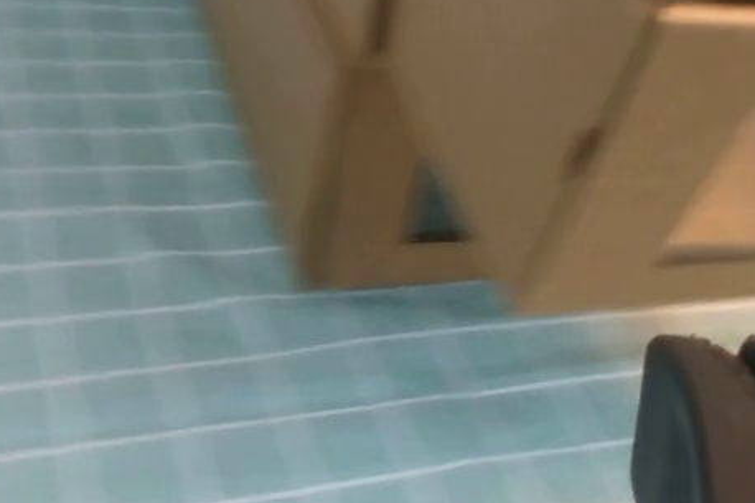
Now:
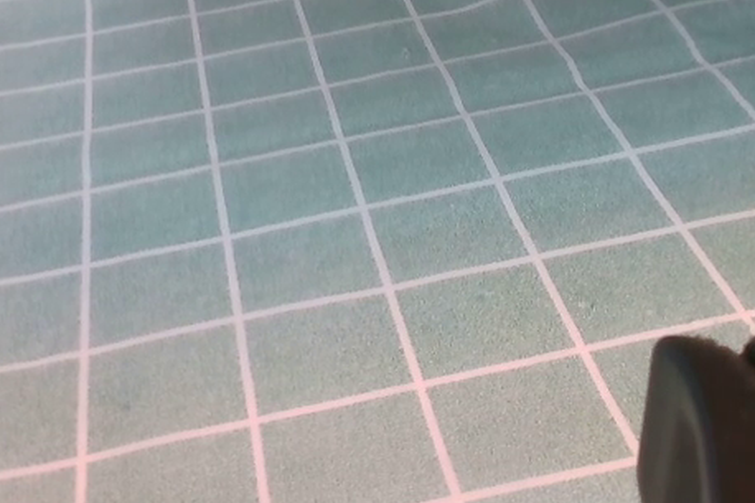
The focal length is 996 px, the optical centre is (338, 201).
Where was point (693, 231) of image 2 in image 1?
out of view
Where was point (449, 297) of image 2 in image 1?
out of view
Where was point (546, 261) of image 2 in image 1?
out of view
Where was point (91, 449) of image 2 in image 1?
out of view
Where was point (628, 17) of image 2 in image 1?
[327, 339]
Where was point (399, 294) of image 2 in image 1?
out of view
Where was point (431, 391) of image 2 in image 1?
out of view
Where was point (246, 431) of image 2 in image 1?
out of view
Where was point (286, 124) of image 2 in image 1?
[8, 424]
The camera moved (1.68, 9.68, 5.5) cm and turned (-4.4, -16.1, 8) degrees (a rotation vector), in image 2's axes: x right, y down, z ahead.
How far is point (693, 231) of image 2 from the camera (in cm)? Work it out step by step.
Match in image 1: out of view, so can't triangulate
Depth ≈ 31.2 cm
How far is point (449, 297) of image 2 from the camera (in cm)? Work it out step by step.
Match in image 1: out of view, so can't triangulate
Depth ≈ 30.0 cm
